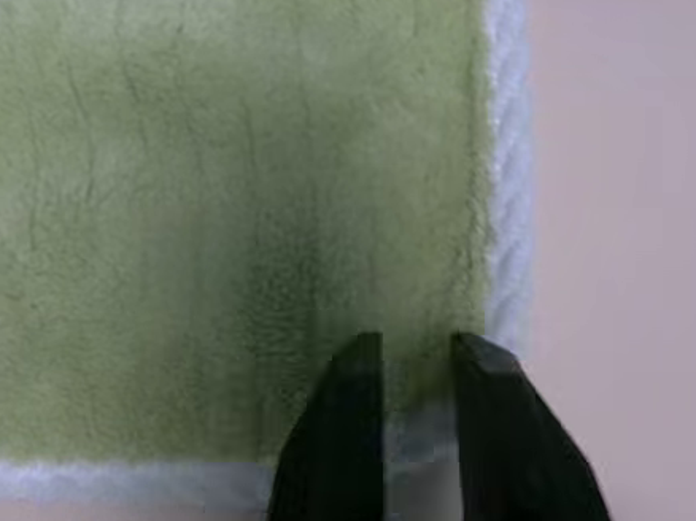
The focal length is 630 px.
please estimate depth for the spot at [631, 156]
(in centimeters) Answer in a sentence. From the viewpoint of this photo, the spot at [631, 156] is 14.1 centimeters away.
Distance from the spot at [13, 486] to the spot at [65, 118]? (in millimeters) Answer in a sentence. The spot at [65, 118] and the spot at [13, 486] sit about 96 millimeters from each other.
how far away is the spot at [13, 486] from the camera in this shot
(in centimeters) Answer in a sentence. Along the camera's viewing axis, the spot at [13, 486] is 15.9 centimeters out.
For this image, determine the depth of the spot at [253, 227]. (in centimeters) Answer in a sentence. The z-distance from the camera to the spot at [253, 227] is 16.1 centimeters.
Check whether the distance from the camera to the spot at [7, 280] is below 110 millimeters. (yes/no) No.
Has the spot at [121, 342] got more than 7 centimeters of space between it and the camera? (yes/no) Yes.
